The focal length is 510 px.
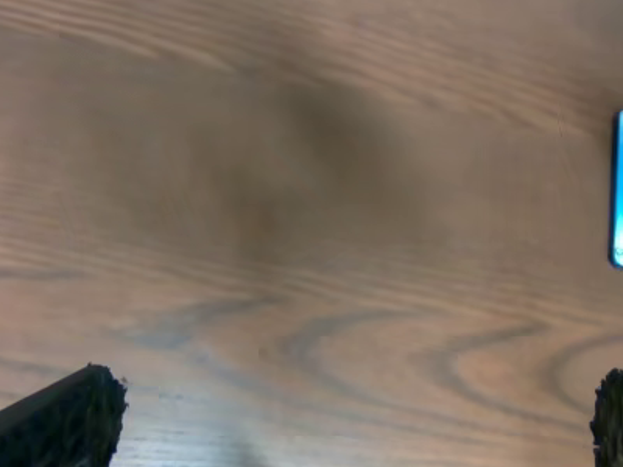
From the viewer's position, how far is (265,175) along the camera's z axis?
0.407 m

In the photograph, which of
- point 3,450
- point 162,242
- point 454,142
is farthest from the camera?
point 454,142

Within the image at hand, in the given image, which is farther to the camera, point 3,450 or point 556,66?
point 556,66

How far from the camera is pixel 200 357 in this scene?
1.215 feet

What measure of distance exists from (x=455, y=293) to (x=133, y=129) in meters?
0.284

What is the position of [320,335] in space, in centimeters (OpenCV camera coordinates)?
(0.7, 7.6, 38.3)

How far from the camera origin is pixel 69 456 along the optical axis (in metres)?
0.090

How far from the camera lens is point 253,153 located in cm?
41.0

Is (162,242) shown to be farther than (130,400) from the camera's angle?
Yes

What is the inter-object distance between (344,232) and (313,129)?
3.57 inches

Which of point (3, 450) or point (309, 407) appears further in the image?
point (309, 407)

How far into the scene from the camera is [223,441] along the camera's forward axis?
0.360 m

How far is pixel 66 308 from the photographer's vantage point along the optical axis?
367 millimetres

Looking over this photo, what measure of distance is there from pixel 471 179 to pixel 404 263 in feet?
0.324

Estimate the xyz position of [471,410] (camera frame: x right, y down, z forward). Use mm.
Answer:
(123, 136, 383)

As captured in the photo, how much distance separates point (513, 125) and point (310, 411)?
0.303 meters

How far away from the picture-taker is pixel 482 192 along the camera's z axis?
1.399ft

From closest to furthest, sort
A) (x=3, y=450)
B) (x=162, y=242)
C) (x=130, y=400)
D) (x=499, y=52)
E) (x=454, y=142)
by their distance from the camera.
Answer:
(x=3, y=450), (x=130, y=400), (x=162, y=242), (x=454, y=142), (x=499, y=52)

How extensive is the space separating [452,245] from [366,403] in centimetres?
14.3

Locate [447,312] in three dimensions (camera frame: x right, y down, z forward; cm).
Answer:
(10.9, 6.3, 39.8)

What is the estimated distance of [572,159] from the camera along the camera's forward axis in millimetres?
445

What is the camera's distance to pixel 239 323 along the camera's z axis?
14.90 inches

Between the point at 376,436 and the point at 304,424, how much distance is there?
54 mm
